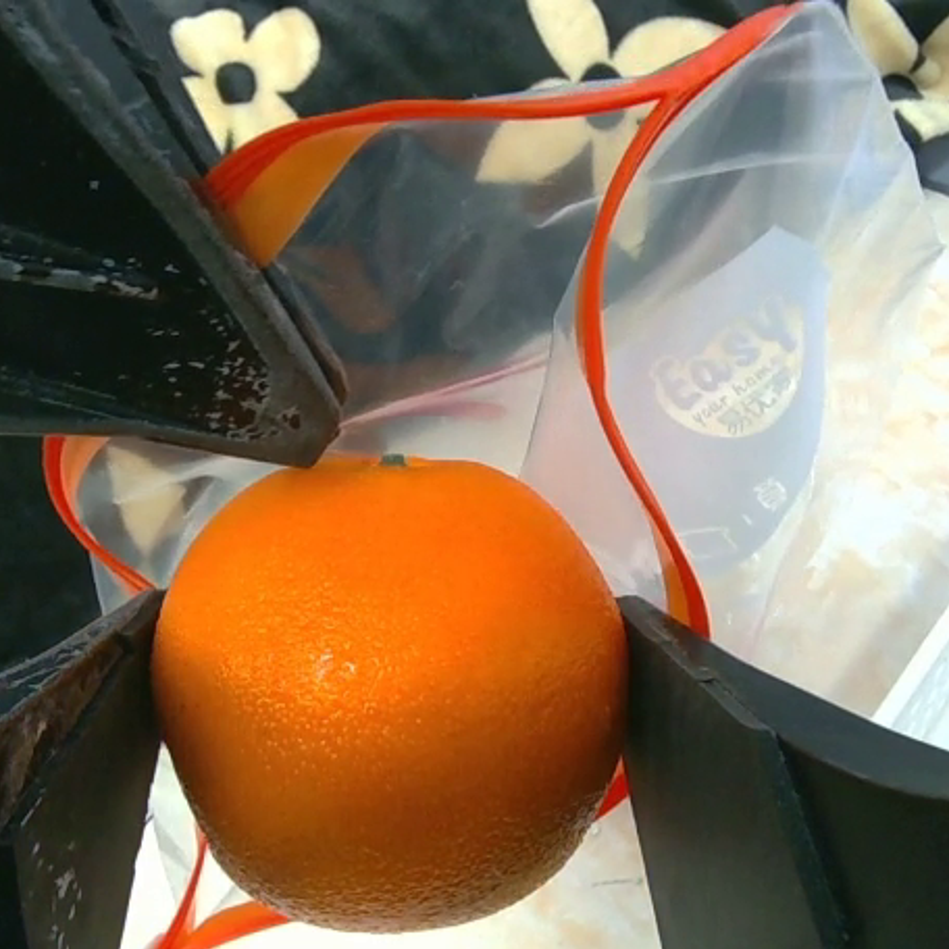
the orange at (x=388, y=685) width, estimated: 7 cm.
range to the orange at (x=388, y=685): 10 cm.
